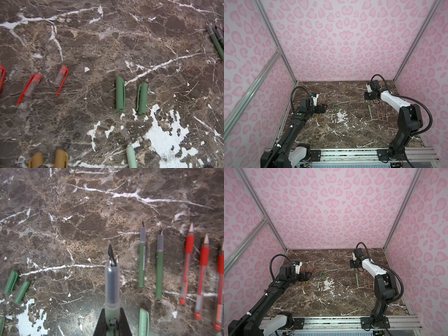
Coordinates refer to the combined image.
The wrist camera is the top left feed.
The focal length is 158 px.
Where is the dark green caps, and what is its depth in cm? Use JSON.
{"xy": [120, 94], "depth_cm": 28.2}
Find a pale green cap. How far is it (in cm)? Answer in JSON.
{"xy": [133, 167], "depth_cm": 24.3}
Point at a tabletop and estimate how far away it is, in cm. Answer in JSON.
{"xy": [75, 4], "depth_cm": 33.2}
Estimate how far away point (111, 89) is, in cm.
29.3
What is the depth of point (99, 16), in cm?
34.4
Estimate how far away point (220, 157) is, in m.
0.325
